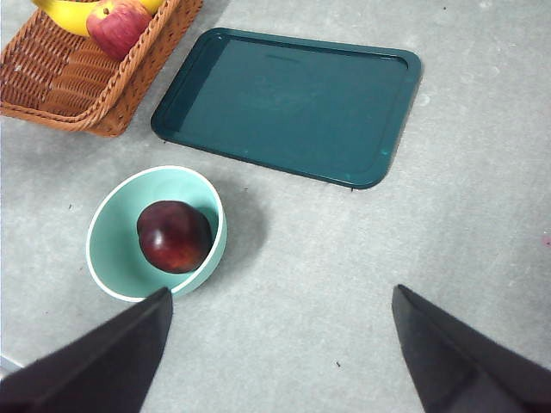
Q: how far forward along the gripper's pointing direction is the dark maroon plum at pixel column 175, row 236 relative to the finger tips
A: 0.181 metres
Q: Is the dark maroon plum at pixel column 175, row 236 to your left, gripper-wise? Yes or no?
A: yes
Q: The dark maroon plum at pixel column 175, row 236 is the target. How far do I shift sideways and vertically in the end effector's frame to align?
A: 0.088 metres to the left, then 0.065 metres down
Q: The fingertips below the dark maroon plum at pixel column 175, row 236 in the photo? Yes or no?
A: yes
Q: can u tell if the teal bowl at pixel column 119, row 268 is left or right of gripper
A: left
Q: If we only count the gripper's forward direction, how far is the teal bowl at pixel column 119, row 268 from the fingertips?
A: 0.198 metres
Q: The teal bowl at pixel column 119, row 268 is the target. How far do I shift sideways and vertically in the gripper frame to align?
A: 0.145 metres to the left, then 0.105 metres down
